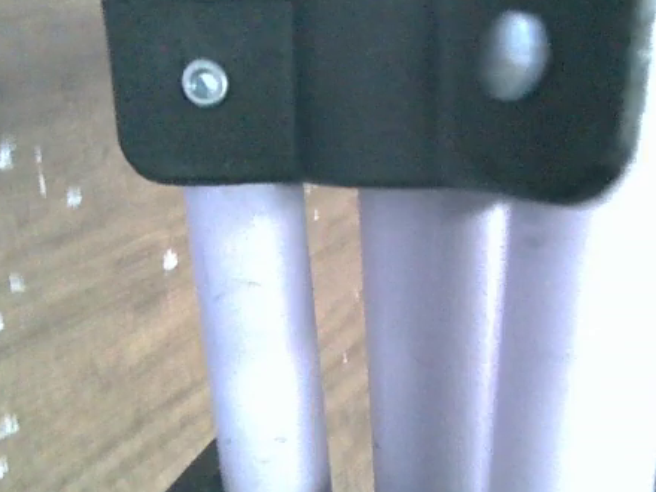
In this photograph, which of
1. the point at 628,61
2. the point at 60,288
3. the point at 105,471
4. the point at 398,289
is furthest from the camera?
the point at 60,288

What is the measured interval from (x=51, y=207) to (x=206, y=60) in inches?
12.66

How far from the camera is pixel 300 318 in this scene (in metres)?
0.072

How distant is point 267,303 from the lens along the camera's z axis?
0.070 meters

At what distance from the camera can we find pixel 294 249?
71mm

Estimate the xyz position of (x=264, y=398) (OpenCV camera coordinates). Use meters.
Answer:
(-0.007, 0.018, 0.072)

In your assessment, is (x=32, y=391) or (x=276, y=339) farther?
(x=32, y=391)

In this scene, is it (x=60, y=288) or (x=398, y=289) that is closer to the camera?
(x=398, y=289)

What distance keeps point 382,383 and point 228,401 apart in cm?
1.9

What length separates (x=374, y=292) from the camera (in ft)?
0.215

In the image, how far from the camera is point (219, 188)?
6.8cm

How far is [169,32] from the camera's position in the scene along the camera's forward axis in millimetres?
62

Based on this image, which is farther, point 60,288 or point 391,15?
point 60,288

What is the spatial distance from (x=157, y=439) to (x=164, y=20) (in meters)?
0.268

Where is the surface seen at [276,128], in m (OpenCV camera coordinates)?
(-0.005, -0.012, 0.062)

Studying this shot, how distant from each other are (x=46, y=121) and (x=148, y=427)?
208 mm

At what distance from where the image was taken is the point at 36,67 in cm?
40.6

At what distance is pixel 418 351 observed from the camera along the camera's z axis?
64mm

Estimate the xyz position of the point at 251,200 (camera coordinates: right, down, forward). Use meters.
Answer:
(-0.009, -0.005, 0.068)

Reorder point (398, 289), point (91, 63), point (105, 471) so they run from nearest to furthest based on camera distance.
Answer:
point (398, 289) → point (105, 471) → point (91, 63)

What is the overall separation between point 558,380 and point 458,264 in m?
0.015

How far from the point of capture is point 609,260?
0.049 meters
